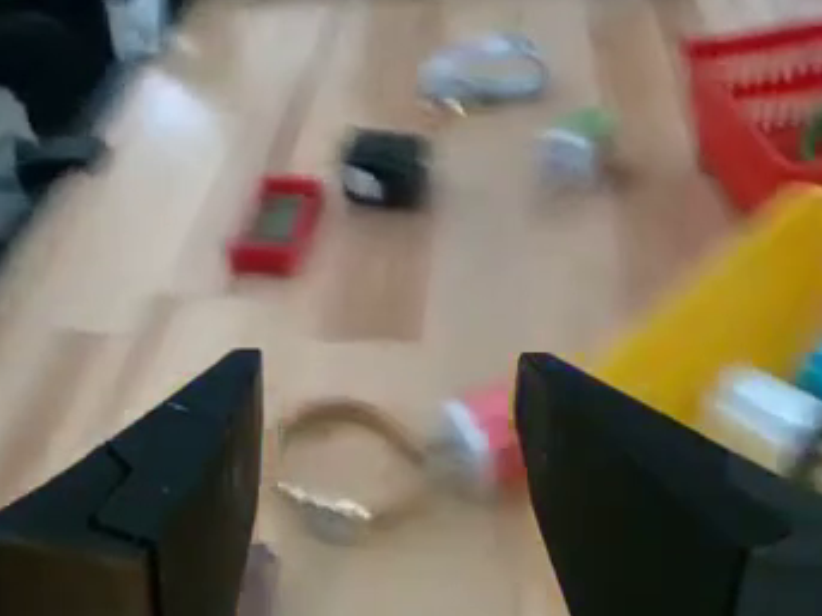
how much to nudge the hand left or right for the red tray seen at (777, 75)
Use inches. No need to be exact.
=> 9 inches right
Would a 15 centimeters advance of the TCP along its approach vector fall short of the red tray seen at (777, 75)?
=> yes
